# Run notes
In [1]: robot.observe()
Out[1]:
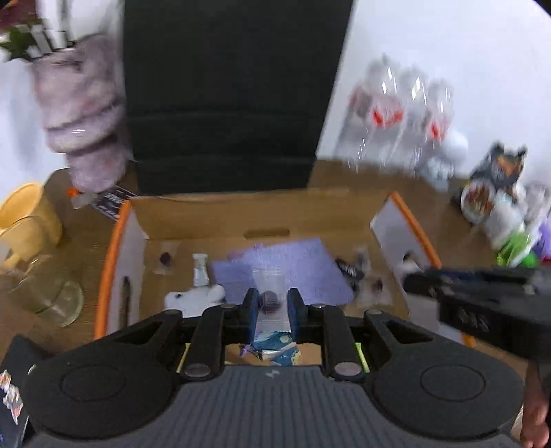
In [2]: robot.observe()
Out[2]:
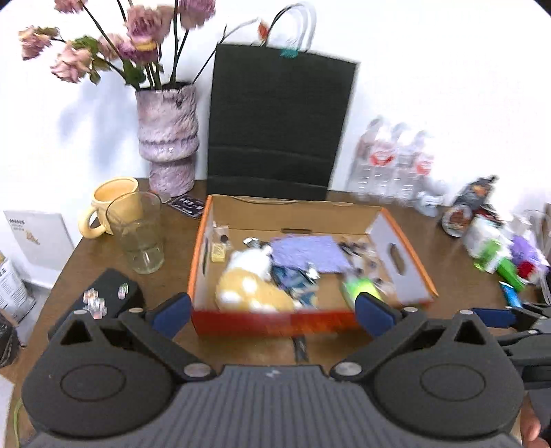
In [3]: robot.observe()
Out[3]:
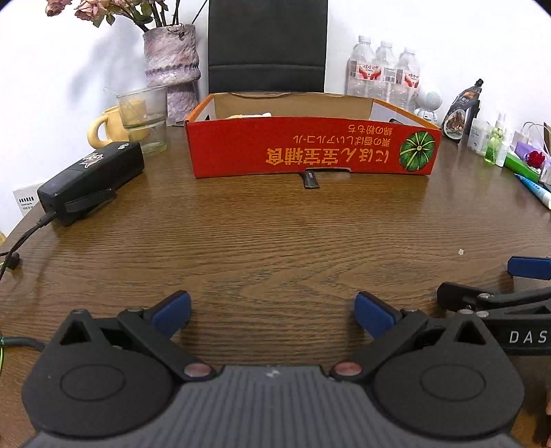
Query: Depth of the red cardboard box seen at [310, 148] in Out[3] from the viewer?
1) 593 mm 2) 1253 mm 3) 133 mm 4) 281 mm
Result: 4
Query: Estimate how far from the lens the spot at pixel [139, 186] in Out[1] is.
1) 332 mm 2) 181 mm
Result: 1
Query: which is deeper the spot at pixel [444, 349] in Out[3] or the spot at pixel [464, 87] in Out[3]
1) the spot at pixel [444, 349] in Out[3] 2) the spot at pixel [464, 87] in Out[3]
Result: 2
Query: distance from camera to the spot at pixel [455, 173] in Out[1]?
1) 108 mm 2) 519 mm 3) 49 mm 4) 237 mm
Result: 2
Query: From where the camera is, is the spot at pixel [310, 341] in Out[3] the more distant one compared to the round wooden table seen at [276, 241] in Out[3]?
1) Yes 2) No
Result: 2
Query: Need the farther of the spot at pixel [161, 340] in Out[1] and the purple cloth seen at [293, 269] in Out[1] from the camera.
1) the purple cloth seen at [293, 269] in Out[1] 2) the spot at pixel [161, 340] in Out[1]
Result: 1
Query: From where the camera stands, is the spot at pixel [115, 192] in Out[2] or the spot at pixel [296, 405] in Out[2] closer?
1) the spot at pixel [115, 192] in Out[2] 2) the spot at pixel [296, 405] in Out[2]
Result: 2
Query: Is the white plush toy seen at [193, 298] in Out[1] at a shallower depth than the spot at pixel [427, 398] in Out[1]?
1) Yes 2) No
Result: 2
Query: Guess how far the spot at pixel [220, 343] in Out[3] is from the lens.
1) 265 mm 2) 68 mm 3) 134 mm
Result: 3
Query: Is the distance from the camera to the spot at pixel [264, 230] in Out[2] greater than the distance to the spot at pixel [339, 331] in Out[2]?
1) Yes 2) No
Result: 1
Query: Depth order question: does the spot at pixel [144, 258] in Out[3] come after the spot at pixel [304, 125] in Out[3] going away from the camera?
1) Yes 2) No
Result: 2
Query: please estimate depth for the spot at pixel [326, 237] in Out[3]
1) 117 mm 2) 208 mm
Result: 2
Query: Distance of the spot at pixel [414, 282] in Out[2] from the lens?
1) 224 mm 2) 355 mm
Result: 2
